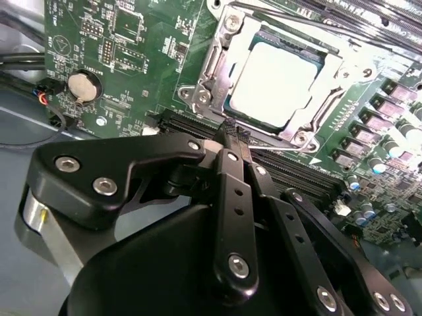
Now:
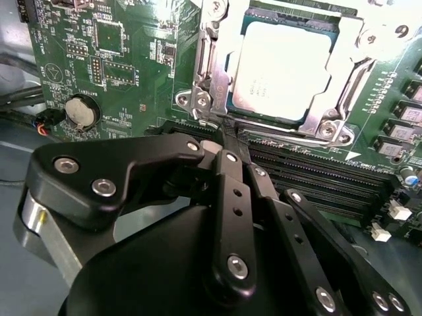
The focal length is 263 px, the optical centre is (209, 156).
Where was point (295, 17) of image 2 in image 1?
[292, 44]
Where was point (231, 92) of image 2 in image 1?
[230, 95]
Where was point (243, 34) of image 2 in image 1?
[250, 50]
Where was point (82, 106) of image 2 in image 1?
[86, 83]
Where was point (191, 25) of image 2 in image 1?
[206, 31]
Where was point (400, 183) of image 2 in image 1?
[346, 187]
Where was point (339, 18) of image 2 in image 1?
[326, 54]
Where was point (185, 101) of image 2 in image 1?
[186, 95]
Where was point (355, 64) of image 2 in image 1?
[331, 91]
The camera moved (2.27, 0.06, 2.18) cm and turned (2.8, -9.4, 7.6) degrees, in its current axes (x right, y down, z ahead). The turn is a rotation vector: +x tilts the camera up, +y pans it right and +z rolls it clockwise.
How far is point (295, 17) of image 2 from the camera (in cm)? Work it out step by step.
Match in image 1: (292, 44)
Lens distortion: small
Corrected for the turn = (292, 44) rotated by (-2.8, 9.4, -7.6) degrees = (324, 39)
Disparity in x = 324 − 295 = 29 px
Pixels from centre = 324 − 209 = 115 px
Depth = (focal length × move right − pixels from centre × move ahead) ÷ disparity = (263 × 2.27 − 115 × 2.18) ÷ 29 = (597.01 − 250.7) ÷ 29 = 346.31 ÷ 29 = 11.9 cm
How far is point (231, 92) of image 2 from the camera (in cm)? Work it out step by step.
Match in image 1: (230, 95)
Lens distortion: small
Corrected for the turn = (230, 95) rotated by (-2.8, 9.4, -7.6) degrees = (266, 102)
Disparity in x = 266 − 231 = 35 px
Pixels from centre = 266 − 209 = 57 px
Depth = (focal length × move right − pixels from centre × move ahead) ÷ disparity = (263 × 2.27 − 57 × 2.18) ÷ 35 = (597.01 − 124.26) ÷ 35 = 472.75 ÷ 35 = 13.5 cm
